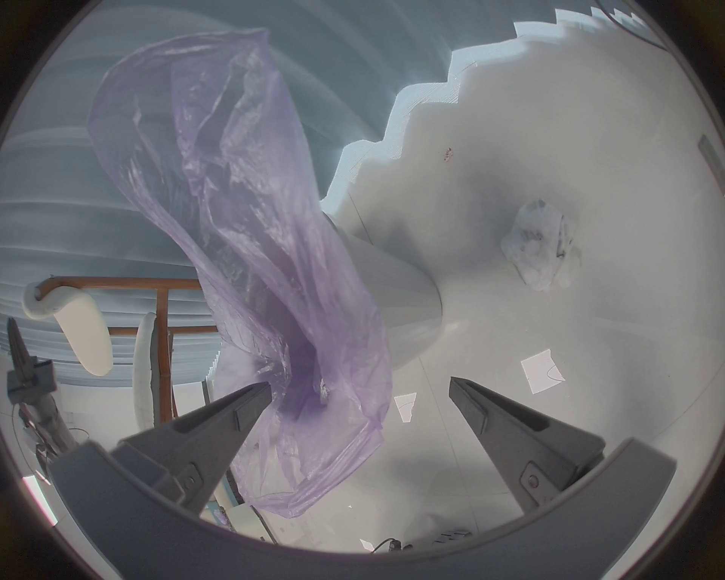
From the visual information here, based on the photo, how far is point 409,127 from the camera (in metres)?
0.355

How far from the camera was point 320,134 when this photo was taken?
397 mm

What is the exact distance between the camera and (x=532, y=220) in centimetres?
17.6

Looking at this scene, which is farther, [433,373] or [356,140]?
[356,140]

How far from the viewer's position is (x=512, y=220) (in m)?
0.232

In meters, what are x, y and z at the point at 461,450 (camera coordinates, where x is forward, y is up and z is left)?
(0.236, -0.253, -0.160)

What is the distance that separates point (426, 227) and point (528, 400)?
0.325 meters

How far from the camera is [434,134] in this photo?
31.9cm

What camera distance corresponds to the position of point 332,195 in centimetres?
50.7

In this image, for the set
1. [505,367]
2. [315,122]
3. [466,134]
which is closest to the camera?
[505,367]

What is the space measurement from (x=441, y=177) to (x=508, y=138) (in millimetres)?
141

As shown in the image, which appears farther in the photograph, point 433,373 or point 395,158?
point 395,158

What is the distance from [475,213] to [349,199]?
12.12 inches

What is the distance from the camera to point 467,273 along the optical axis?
28.1cm

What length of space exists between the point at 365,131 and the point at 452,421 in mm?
585

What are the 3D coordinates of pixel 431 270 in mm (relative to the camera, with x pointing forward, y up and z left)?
(332, 36, -122)

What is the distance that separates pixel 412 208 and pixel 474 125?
0.204 metres

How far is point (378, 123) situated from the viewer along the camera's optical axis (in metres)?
0.354

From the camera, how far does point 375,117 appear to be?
13.47 inches

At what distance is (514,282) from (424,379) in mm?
213

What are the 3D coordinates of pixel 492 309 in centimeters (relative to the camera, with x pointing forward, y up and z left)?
(24.9, -2.6, -18.8)

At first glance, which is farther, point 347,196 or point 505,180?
point 347,196

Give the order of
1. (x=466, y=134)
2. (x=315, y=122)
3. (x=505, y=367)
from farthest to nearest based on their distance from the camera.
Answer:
(x=315, y=122) > (x=466, y=134) > (x=505, y=367)
